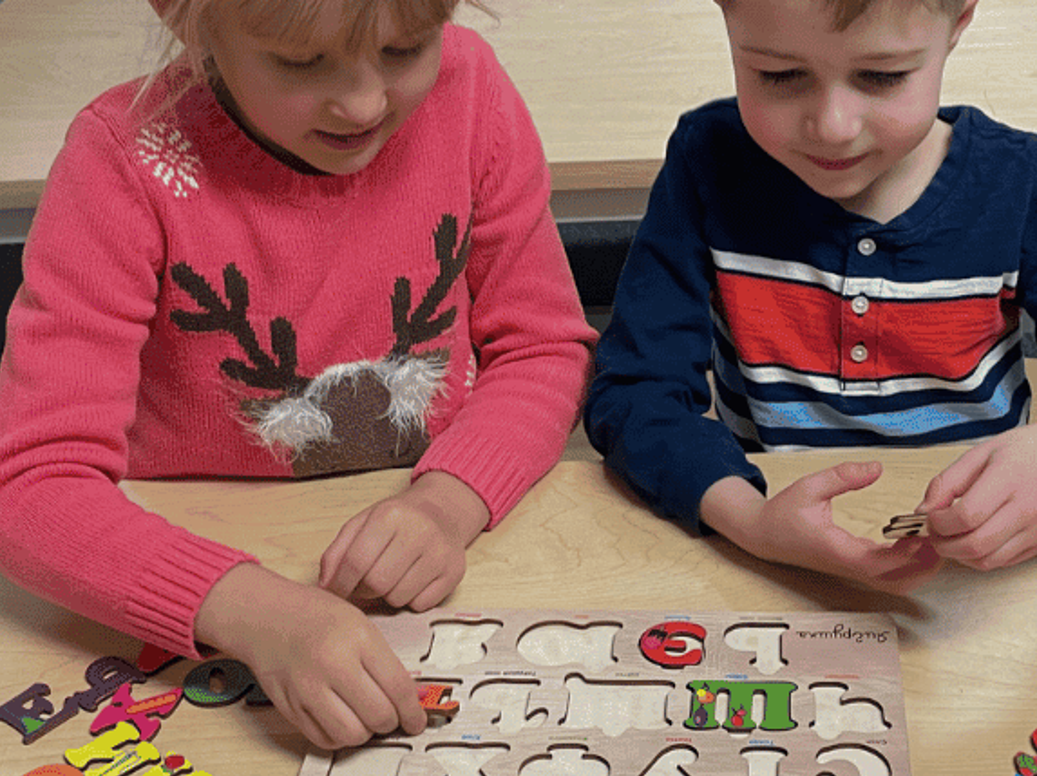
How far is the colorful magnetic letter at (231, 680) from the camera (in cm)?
68.1
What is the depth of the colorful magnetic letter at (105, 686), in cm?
68.6
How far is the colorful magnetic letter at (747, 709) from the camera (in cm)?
64.8
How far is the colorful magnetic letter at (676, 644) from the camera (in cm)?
68.7
